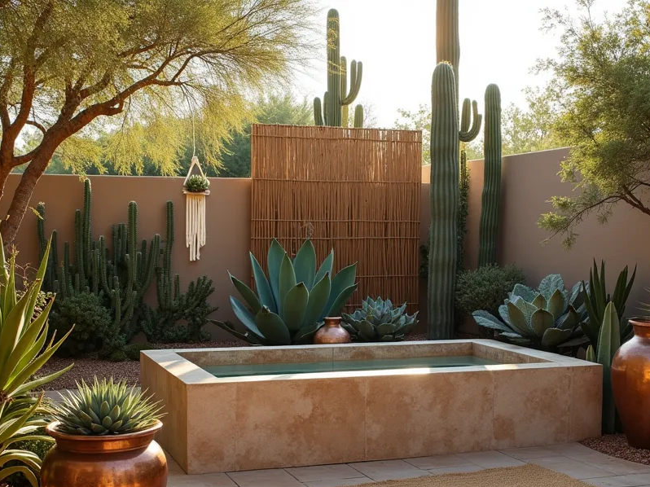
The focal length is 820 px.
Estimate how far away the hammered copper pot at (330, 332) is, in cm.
793.4
